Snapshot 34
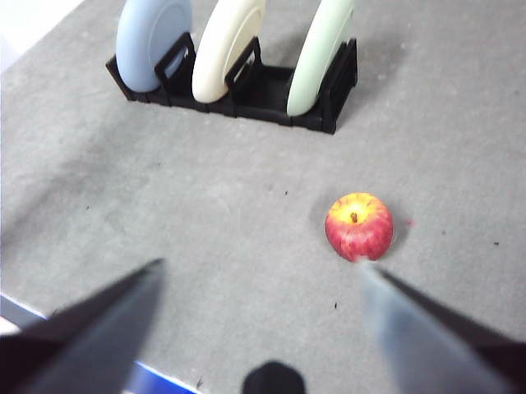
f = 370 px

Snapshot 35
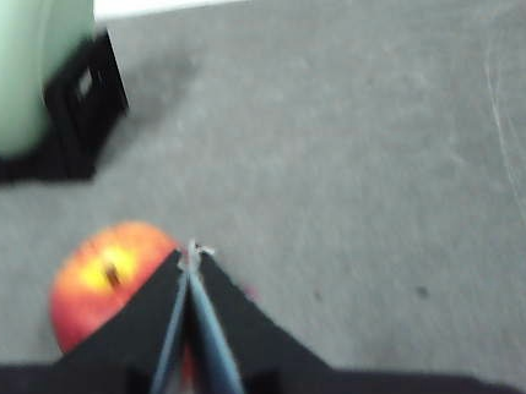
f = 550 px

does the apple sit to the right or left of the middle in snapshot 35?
Left.
